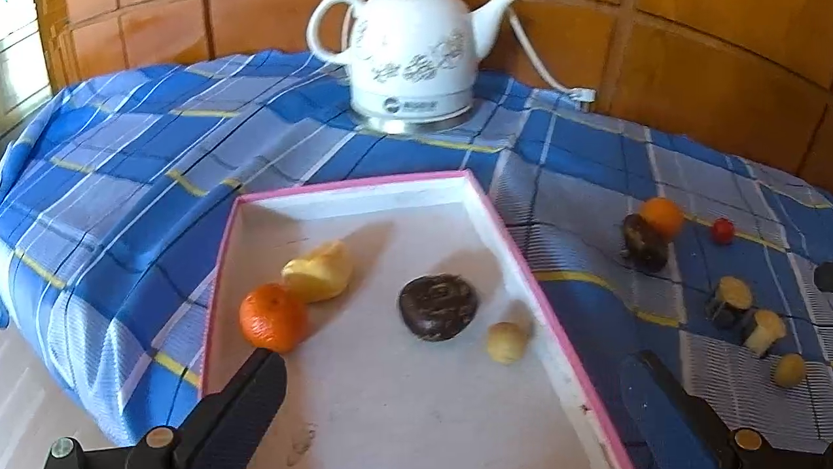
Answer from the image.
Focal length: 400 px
Query: Can you estimate how wide the small tan fruit at [505, 338] actually is, in cm? Use a full sentence.
Result: The small tan fruit at [505, 338] is roughly 2.3 centimetres across.
Query: Please check if the dark brown fruit at [436, 306]'s width goes beyond 3 centimetres.
Result: yes
Query: Depth to the dark brown fruit at [436, 306], please. I need it in cm. Use a full sentence.
Result: The distance between the lens and the dark brown fruit at [436, 306] is 21.9 centimetres.
Query: distance camera the white ceramic kettle
I need it in cm. Use a full sentence.
Result: The distance between the lens and the white ceramic kettle is 37.7 centimetres.
